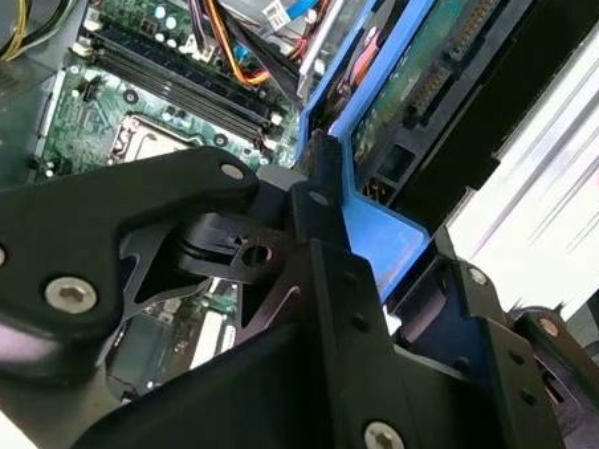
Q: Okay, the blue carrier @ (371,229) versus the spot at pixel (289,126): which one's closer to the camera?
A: It looks like the blue carrier @ (371,229) is nearer.
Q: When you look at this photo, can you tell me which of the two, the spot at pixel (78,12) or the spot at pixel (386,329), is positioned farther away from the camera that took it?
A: The spot at pixel (78,12).
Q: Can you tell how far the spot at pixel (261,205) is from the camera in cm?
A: About 11.0 centimetres.
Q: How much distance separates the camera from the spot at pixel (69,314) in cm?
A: 6.6 centimetres from the camera.
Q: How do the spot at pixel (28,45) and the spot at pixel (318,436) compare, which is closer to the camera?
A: Looks like the spot at pixel (318,436).
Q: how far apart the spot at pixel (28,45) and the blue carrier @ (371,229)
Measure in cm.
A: approx 36.1 centimetres
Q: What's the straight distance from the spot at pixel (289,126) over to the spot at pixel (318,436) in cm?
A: Around 36.7 centimetres.
